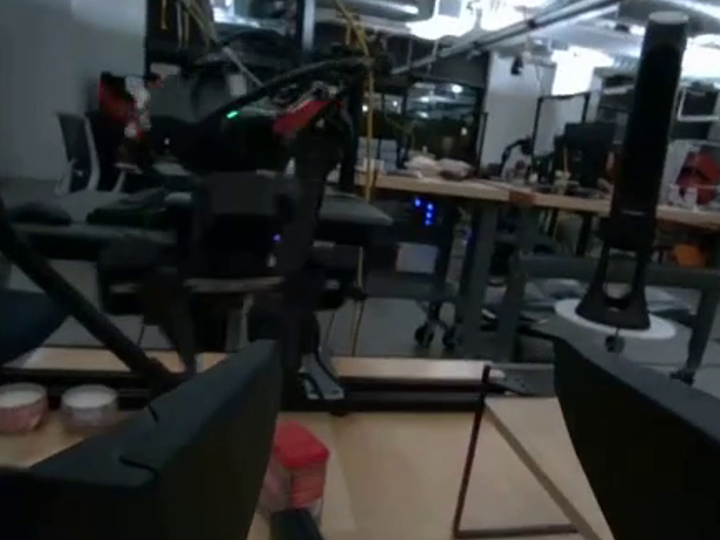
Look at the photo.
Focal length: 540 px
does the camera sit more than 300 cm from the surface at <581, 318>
No.
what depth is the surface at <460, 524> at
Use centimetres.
54.7 cm.
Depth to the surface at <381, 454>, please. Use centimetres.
65.5 cm.
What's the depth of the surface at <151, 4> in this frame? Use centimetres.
521.4 cm.
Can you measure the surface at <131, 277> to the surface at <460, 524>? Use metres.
0.403 m.
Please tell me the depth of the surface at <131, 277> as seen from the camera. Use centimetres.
37.8 cm.
